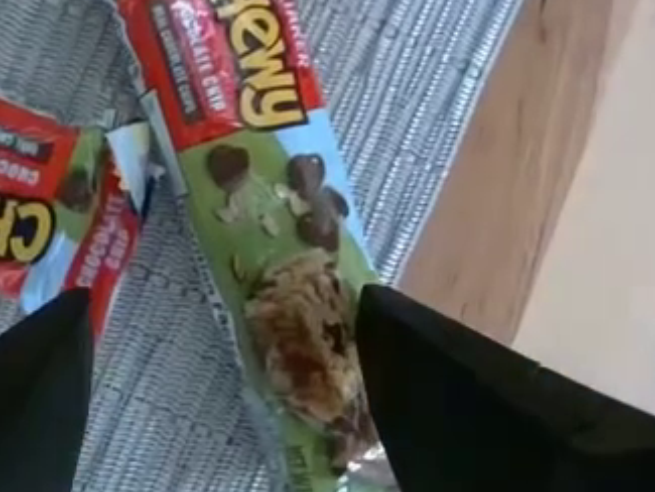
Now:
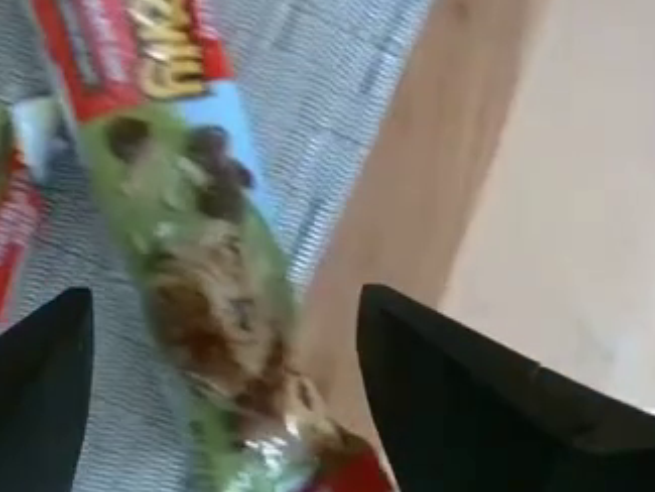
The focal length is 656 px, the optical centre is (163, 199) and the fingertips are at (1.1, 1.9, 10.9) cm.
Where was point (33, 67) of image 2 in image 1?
[119, 90]
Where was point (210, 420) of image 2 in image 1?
[309, 444]
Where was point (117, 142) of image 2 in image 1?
[216, 169]
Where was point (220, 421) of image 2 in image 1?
[319, 445]
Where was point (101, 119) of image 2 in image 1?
[201, 148]
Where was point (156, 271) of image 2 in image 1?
[256, 298]
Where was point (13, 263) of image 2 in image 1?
[104, 285]
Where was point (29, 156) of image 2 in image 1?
[126, 181]
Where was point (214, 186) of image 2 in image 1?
[310, 213]
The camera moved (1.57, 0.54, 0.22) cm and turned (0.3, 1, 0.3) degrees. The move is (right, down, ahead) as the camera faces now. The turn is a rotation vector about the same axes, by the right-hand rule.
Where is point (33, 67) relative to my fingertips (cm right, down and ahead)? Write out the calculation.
Same point in image 1: (119, 90)
Lens distortion: small
Corrected for the turn = (119, 90) rotated by (-0.3, -1, -0.3) degrees = (107, 94)
Shift in x = 107 - 33 = 74 px
Pixels from centre = 107 - 163 = -56 px
Depth = (focal length × move right - pixels from centre × move ahead) / shift = (656 × 1.57 - (-56) × 0.22) / 74 = (1029.92 - (-12.32)) / 74 = 1042.24 / 74 = 14.1 cm
Right of the camera = (x - centre x) × depth / focal length = (33 - 163) × 14.1 / 656 = -2.8 cm
Down from the camera = (y - centre y) × depth / focal length = (67 - 199) × 14.1 / 656 = -2.8 cm
Offset = (right, down, depth) - fingertips = (-2.8, -2.8, 14.1) - (1.1, 1.9, 10.9) = (-3.9, -4.7, 3.2) cm
Between the fingers? no
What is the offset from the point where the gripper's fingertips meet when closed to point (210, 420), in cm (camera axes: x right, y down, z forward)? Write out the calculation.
Same point in image 1: (309, 444)
Lens distortion: small
Corrected for the turn = (309, 444) rotated by (-0.3, -1, -0.3) degrees = (299, 446)
Shift in x = 299 - 210 = 89 px
Pixels from centre = 299 - 163 = 136 px
Depth = (focal length × move right - pixels from centre × move ahead) / shift = (656 × 1.57 - 136 × 0.22) / 89 = (1029.92 - 29.92) / 89 = 1000 / 89 = 11.2 cm
Right of the camera = (x - centre x) × depth / focal length = (210 - 163) × 11.2 / 656 = 0.8 cm
Down from the camera = (y - centre y) × depth / focal length = (420 - 199) × 11.2 / 656 = 3.8 cm
Offset = (right, down, depth) - fingertips = (0.8, 3.8, 11.2) - (1.1, 1.9, 10.9) = (-0.3, 1.9, 0.3) cm
Between the fingers? no
